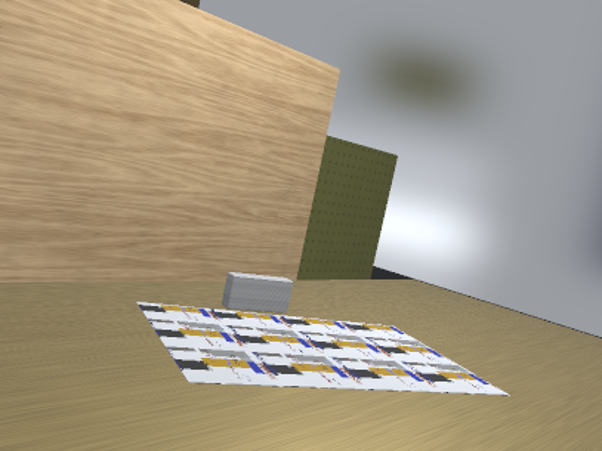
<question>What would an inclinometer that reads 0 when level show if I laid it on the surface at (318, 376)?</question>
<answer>approx. 0 degrees</answer>
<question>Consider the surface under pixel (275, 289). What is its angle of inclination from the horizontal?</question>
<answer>approx. 89 degrees</answer>
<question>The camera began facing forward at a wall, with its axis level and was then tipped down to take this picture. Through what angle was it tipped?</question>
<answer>approx. 5 degrees</answer>
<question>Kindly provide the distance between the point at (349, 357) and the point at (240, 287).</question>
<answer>approx. 6 in</answer>
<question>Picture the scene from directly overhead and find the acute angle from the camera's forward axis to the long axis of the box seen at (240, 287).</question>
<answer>approx. 61 degrees</answer>
